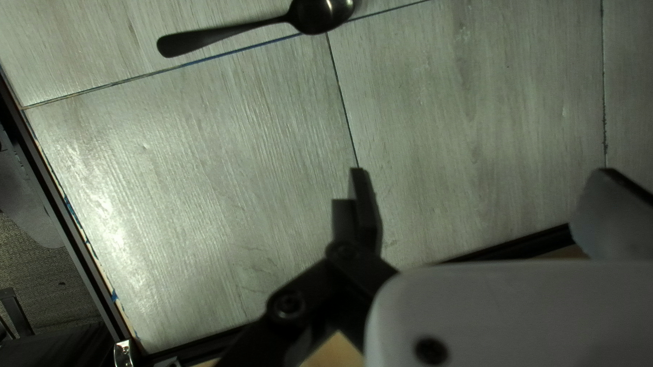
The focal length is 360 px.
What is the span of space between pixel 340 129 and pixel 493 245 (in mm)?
253

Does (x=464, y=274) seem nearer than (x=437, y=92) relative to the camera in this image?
Yes

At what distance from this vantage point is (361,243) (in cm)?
11.2

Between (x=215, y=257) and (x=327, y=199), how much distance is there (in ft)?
0.473

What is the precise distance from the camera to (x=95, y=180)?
1.243ft

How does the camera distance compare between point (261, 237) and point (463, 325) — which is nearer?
point (463, 325)

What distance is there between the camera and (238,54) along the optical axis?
0.365 meters

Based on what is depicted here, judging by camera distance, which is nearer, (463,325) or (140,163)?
(463,325)

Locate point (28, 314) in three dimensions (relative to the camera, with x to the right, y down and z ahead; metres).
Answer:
(-1.078, 0.491, 1.343)

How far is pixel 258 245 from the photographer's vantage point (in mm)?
425

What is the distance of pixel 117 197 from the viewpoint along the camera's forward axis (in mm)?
387

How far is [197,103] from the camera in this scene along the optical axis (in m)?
0.372

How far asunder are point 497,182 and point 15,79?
0.520 m

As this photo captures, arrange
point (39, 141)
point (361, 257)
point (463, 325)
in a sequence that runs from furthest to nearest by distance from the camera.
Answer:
point (39, 141) → point (361, 257) → point (463, 325)

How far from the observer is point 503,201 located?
17.86 inches

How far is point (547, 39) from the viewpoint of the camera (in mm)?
404

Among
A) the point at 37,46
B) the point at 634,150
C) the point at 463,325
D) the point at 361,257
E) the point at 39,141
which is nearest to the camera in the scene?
the point at 463,325

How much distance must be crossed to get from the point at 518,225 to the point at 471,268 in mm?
443

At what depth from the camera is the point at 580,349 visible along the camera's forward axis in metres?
0.066

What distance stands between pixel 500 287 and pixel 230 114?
34.3 cm

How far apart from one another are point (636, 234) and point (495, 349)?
9.1cm

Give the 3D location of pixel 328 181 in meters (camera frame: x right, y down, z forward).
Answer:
(0.007, 0.001, 0.415)

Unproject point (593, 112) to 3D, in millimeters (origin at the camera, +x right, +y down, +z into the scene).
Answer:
(323, -82, 437)
